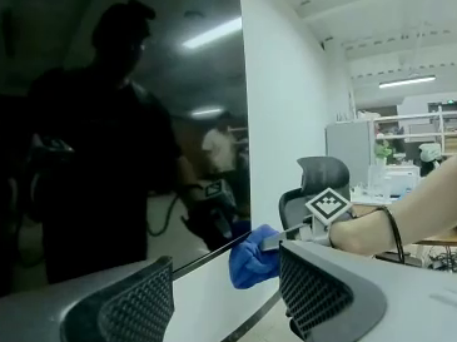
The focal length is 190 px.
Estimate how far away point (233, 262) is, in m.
0.35
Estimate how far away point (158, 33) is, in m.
0.23
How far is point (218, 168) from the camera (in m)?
0.31
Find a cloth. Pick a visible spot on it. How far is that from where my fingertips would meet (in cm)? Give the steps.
Where the fingertips would meet: at (238, 243), depth: about 11.0 cm
Cloth: at (252, 261), depth: about 32.3 cm
Forward = object depth - fingertip depth = 32.3 - 11.0 = 21.3 cm
Right of the fingertips: about 4.1 cm
Down from the fingertips: about 14.1 cm
Straight-line distance = sqrt(forward^2 + right^2 + down^2) = sqrt(21.3^2 + 4.1^2 + 14.1^2) = 25.9 cm
